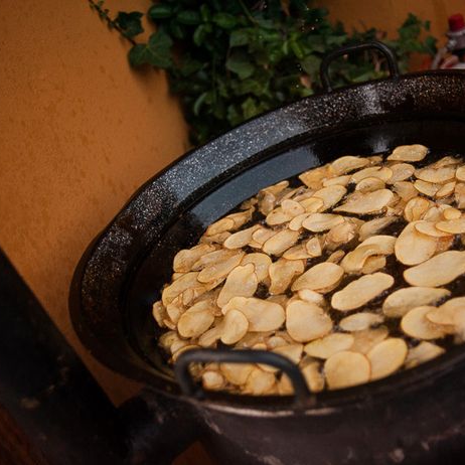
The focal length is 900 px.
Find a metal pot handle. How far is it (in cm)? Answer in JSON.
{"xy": [241, 359], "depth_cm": 88.6}
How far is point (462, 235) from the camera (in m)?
1.16
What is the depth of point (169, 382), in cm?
96.7
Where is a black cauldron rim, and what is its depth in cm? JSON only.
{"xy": [404, 376], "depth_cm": 90.3}
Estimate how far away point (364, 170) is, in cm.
134.9
